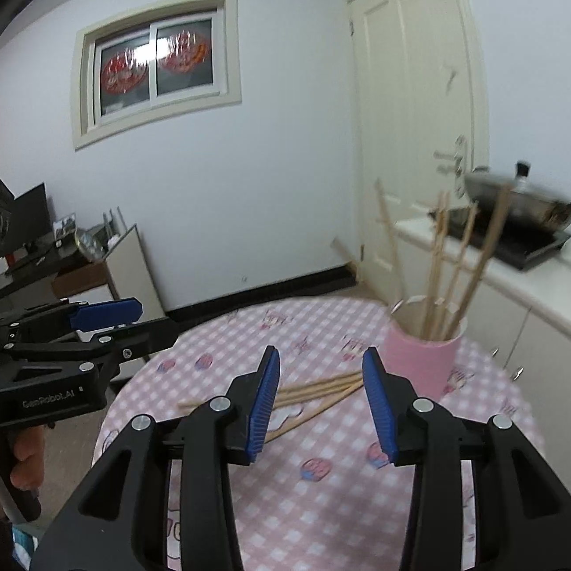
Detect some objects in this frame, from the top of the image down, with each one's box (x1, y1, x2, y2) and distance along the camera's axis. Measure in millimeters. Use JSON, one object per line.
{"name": "wooden chopstick", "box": [430, 203, 477, 341], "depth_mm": 280}
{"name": "black stove", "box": [448, 212, 571, 271], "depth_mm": 402}
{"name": "pink cup", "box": [379, 296, 467, 402], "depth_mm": 238}
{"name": "wooden chopstick", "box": [265, 381, 363, 443], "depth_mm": 299}

